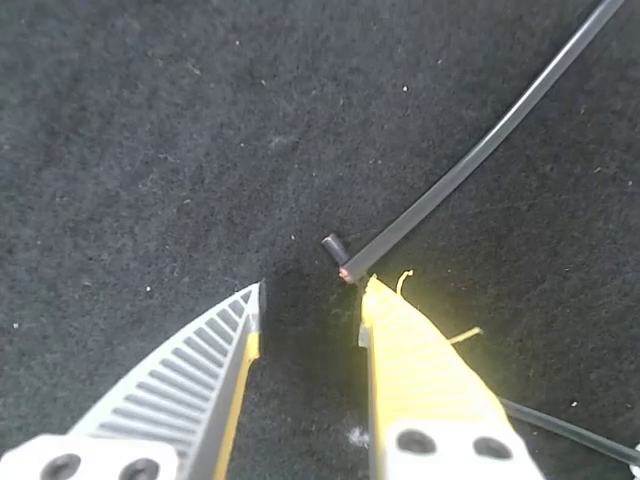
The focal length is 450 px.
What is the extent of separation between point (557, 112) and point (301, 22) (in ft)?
0.245

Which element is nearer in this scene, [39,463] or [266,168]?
[39,463]

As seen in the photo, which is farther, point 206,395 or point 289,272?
point 289,272

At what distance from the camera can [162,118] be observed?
117 mm

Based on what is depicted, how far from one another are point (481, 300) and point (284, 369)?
0.062m

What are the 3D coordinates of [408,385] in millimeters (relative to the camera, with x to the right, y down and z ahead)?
(19, 29, 88)

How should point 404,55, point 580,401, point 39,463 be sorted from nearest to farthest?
point 39,463 < point 404,55 < point 580,401

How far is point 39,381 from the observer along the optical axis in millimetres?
128

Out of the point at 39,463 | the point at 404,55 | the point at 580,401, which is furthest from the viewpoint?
the point at 580,401

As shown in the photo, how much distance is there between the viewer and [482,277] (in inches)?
5.31

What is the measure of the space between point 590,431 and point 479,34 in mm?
131

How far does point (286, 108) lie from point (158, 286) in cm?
6.0

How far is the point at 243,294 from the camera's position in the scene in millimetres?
116

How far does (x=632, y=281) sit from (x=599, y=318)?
0.015 m

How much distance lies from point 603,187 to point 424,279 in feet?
0.193

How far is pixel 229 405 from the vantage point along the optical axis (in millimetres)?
93

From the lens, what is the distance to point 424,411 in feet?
0.267

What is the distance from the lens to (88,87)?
4.48 inches

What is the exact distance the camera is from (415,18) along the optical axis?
0.118 m

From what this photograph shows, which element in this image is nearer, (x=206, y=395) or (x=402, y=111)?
(x=206, y=395)

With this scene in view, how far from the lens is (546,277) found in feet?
0.449

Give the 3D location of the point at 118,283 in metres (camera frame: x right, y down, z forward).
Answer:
(-0.052, 0.014, 0.125)

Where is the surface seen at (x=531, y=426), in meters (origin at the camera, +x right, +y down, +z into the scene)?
(0.072, 0.062, 0.147)
